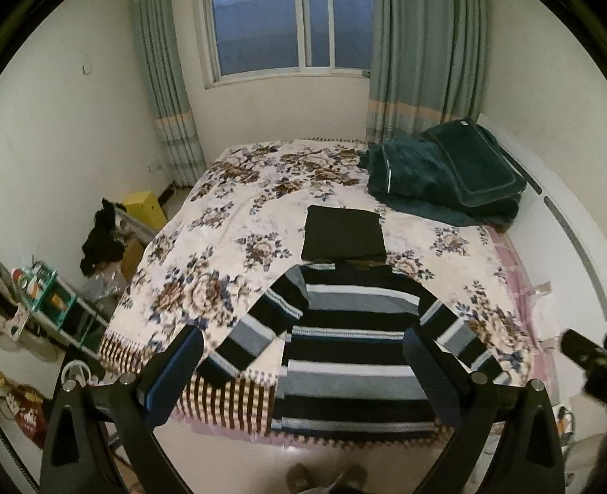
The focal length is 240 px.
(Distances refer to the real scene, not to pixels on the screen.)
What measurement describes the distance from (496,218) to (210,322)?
1.36 m

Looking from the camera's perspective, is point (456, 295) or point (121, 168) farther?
point (121, 168)

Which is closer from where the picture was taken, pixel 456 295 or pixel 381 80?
pixel 456 295

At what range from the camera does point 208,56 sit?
142.2 cm

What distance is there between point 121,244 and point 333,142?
5.376ft

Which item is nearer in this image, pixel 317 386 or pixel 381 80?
pixel 317 386

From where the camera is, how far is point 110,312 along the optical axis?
1.15 m

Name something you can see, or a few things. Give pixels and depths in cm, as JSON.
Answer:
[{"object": "striped sweater", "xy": [350, 345], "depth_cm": 67.1}, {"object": "folded dark garment", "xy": [344, 234], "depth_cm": 89.1}, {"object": "green blanket", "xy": [445, 179], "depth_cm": 98.4}, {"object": "bed", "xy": [237, 220], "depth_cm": 107.6}]

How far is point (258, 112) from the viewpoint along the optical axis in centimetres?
172.8

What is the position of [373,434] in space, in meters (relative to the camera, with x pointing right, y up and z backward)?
(0.193, -0.506, -0.489)

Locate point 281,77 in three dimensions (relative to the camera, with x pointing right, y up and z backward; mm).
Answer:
(-161, 1282, -1503)

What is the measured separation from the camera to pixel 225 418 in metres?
0.54

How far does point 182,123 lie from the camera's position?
1.70 m

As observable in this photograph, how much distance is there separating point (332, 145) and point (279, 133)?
22.01 inches

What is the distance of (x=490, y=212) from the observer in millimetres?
915

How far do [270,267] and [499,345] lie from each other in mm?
917

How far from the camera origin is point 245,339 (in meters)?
0.69

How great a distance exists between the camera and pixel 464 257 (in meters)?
0.88
